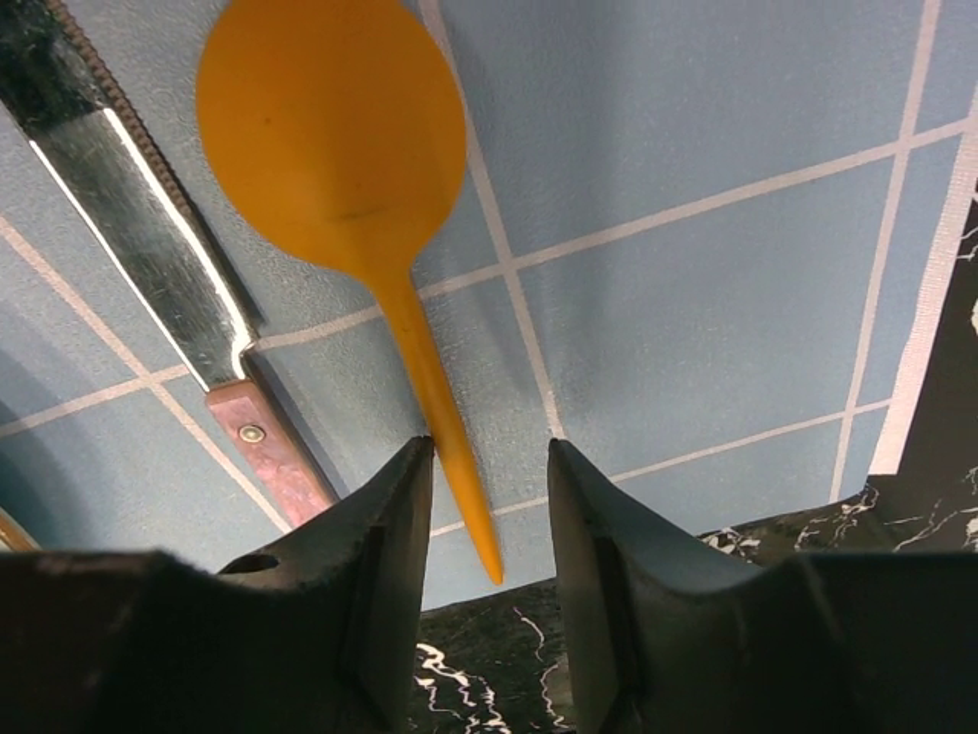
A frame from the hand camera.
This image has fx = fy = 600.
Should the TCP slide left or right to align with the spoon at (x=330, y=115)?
Left

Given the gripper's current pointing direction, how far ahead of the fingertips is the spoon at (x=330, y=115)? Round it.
1 cm

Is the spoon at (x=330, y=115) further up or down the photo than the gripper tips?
Up

